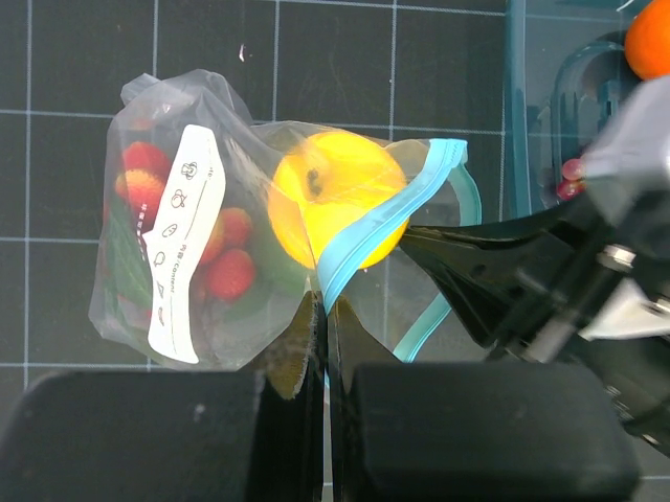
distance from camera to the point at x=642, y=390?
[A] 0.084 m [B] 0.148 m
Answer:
B
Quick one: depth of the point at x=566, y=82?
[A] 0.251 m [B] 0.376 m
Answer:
B
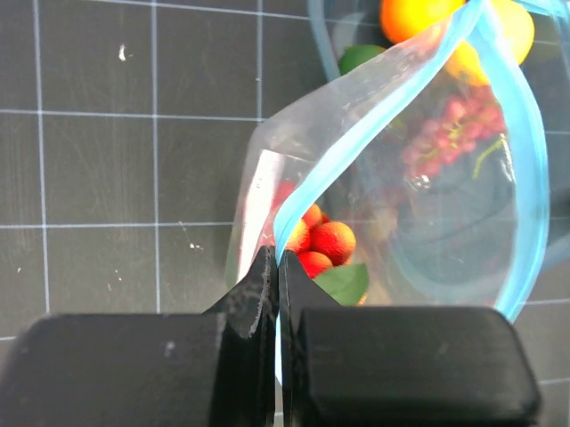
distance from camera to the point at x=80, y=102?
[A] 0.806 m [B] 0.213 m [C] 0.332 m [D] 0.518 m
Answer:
C
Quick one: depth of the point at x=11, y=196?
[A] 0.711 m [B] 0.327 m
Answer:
B
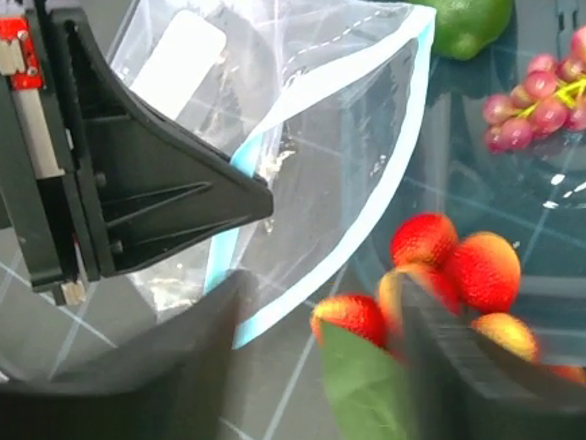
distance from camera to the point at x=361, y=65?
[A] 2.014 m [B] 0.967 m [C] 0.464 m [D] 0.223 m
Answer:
D
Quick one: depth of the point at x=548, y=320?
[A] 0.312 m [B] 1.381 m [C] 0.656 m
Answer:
A
